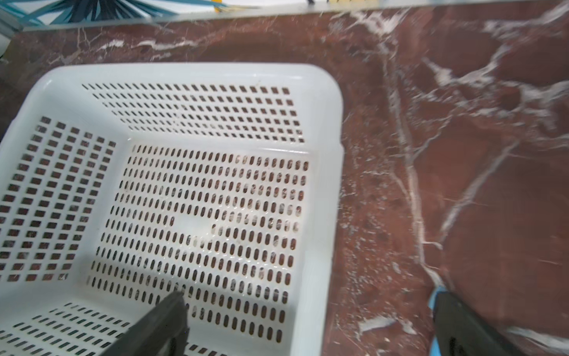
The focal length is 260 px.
farther from viewpoint the spot at (161, 117) vs the spot at (279, 336):
the spot at (161, 117)
farther from viewpoint the spot at (336, 69) vs the spot at (509, 351):
the spot at (336, 69)
farther from viewpoint the spot at (131, 353) vs the spot at (466, 52):
the spot at (466, 52)
depth to the spot at (307, 191):
11.3 inches
est. distance the spot at (131, 353) to the spot at (279, 336):
8.5 inches
